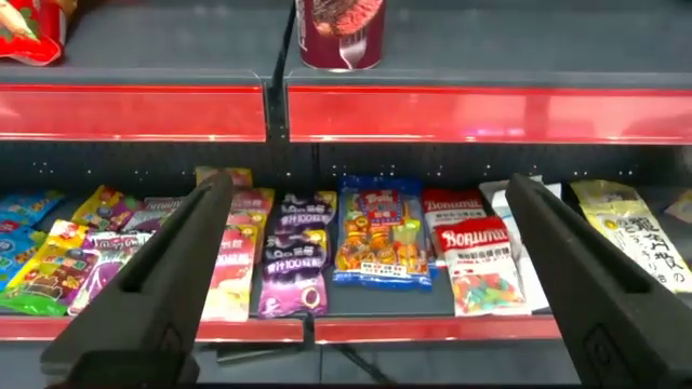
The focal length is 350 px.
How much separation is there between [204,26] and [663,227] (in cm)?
87.8

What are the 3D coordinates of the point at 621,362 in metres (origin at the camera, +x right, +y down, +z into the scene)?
(0.059, 0.035, 0.077)

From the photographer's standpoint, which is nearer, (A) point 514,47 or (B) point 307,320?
(A) point 514,47

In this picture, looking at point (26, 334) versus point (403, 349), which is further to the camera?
point (403, 349)

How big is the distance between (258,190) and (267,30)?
43.7 centimetres

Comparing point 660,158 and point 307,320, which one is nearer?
point 307,320

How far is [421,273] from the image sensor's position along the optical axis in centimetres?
58.9

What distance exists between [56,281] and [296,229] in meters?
0.445

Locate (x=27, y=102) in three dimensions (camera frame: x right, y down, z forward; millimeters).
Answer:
(-239, -73, 261)

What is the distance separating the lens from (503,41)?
30.8 cm

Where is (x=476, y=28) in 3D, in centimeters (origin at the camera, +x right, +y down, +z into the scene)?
(11.9, -15.9, 32.6)

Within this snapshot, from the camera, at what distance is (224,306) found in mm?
565

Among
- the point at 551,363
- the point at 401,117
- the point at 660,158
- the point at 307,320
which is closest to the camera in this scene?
the point at 401,117

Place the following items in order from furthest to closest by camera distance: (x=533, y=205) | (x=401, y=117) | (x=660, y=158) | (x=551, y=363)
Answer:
(x=551, y=363) > (x=660, y=158) > (x=401, y=117) > (x=533, y=205)

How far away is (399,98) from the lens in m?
0.255

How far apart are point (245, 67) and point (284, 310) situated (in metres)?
0.401

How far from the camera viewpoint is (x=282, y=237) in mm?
649

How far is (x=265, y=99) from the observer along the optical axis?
260 mm

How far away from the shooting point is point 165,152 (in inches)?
27.71

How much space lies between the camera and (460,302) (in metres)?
0.583

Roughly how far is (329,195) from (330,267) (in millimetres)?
153

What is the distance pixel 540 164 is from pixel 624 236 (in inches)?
7.82

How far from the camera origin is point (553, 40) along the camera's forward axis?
0.313m
